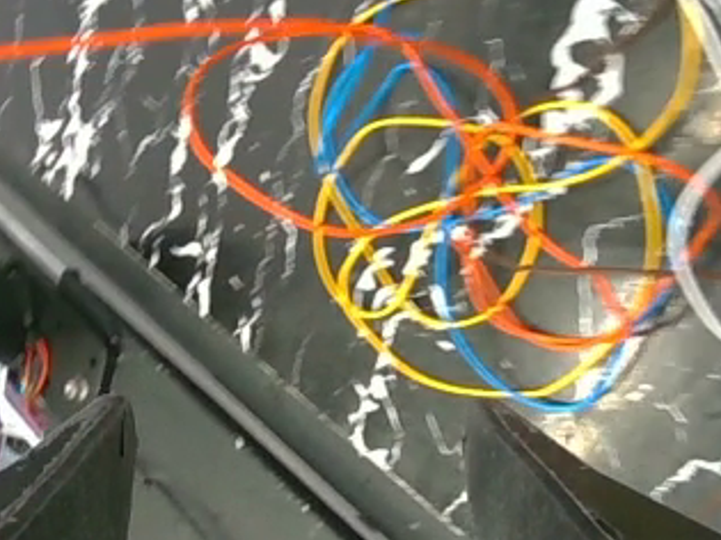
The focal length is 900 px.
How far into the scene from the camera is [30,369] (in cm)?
54.2

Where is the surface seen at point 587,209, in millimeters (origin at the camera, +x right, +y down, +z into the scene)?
(75, -20, 304)

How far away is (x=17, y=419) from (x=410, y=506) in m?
0.32

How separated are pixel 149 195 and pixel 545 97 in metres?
0.23

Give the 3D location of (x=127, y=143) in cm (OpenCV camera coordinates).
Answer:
(-12.6, -6.8, 47.8)

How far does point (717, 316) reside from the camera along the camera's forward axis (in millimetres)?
278

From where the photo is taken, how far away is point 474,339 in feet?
1.11

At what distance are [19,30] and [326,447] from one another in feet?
1.10

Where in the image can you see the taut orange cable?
(24, 51)

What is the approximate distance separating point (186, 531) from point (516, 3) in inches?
12.09

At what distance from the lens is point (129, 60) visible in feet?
1.55

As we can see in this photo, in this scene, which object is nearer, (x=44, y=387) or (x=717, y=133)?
(x=717, y=133)

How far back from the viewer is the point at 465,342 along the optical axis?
0.34m

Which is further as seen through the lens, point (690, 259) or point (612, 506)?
point (690, 259)

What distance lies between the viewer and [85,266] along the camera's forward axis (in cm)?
52.0

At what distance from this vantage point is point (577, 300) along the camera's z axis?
309mm

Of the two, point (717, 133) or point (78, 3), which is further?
point (78, 3)

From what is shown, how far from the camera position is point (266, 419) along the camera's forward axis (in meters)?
0.43
